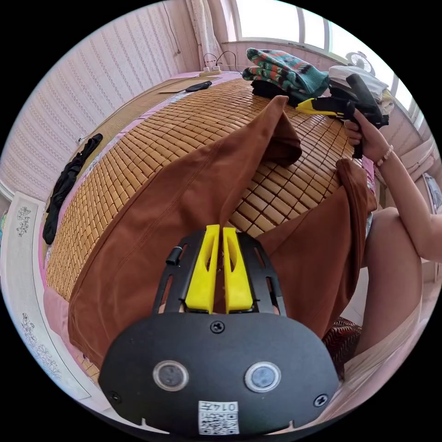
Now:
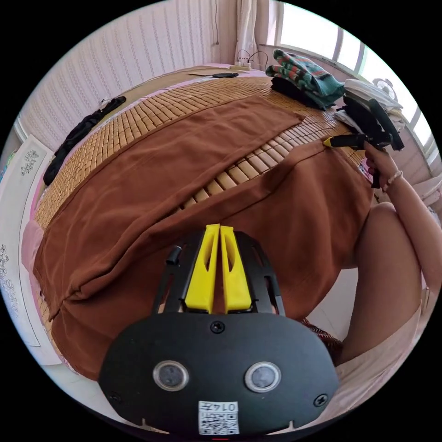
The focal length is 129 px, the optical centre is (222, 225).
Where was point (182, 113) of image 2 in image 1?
[171, 154]
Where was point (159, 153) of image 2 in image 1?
[166, 219]
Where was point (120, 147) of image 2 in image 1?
[117, 209]
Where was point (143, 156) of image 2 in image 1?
[149, 225]
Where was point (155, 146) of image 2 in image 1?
[157, 209]
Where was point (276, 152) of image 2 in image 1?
[287, 194]
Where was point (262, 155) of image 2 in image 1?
[275, 204]
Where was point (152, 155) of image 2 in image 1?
[159, 223]
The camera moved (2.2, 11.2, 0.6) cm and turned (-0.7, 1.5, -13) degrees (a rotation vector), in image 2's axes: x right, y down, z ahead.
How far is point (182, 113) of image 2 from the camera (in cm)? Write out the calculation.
Same point in image 1: (171, 154)
Lens distortion: too large to triangulate
Depth ≈ 28.6 cm
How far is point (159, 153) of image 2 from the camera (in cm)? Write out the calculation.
Same point in image 1: (166, 219)
Lens distortion: too large to triangulate
Depth ≈ 22.8 cm
